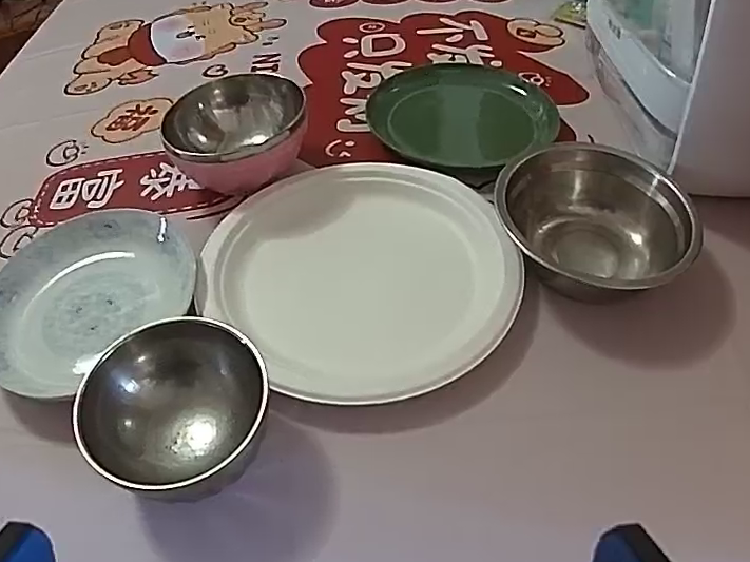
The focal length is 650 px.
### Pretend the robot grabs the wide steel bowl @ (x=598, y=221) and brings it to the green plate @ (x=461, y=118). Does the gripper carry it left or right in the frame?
left

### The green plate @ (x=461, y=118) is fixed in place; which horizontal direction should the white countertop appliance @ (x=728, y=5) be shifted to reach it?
left

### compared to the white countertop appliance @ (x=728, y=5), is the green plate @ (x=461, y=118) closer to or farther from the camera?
farther

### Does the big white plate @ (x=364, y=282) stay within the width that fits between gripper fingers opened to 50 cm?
Yes.

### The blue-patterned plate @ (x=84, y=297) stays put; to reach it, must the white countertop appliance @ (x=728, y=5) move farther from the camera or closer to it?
farther

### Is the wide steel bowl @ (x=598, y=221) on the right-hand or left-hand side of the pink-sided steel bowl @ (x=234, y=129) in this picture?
right

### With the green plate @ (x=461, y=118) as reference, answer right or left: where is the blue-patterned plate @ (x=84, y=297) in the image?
left

